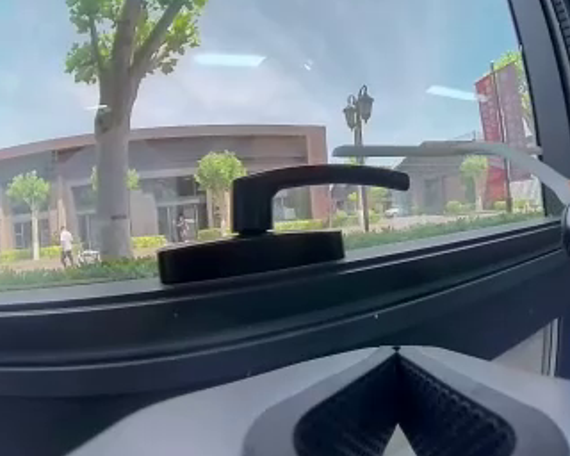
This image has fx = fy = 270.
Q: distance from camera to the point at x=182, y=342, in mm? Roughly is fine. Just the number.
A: 142
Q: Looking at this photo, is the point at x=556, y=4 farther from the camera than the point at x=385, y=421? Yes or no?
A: Yes
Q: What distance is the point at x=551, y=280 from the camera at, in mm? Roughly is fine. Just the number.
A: 167
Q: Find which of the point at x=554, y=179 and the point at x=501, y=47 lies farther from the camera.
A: point at x=501, y=47
